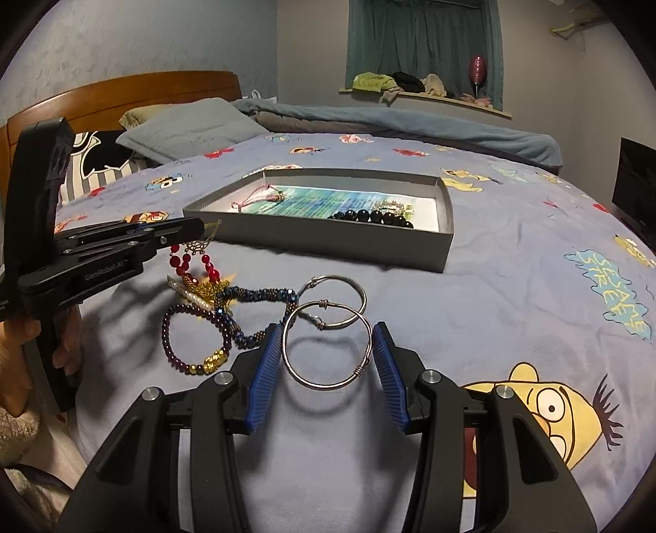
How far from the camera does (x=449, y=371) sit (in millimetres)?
114

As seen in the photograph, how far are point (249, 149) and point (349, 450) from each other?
897 millimetres

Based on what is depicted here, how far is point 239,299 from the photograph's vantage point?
181 millimetres

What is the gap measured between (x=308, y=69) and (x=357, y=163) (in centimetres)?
213.6

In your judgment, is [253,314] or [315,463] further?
[253,314]

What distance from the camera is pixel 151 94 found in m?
0.865

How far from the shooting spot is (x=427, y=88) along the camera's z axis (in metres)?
1.770

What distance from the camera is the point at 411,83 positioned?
1768 mm

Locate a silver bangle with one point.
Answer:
(356, 371)

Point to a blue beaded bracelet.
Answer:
[258,293]

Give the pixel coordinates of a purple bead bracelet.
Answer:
(193, 369)

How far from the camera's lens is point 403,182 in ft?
1.100

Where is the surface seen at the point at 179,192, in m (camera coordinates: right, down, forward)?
(-0.297, -0.157, 0.440)

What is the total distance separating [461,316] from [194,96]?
173.8 centimetres

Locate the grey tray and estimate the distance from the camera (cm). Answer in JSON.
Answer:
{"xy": [328, 242], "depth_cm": 21.2}

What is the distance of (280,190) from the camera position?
389 mm

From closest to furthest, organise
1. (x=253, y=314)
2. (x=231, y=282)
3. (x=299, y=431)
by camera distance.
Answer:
(x=299, y=431) < (x=253, y=314) < (x=231, y=282)

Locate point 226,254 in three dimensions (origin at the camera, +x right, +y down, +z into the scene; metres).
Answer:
(-0.094, -0.013, 0.229)

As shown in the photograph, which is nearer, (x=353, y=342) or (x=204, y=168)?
(x=353, y=342)

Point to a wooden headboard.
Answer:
[123,94]

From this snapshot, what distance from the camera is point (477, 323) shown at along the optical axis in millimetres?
135

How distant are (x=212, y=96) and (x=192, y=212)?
5.306 ft

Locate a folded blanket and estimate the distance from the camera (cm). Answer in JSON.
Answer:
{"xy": [410, 119], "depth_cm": 100.4}
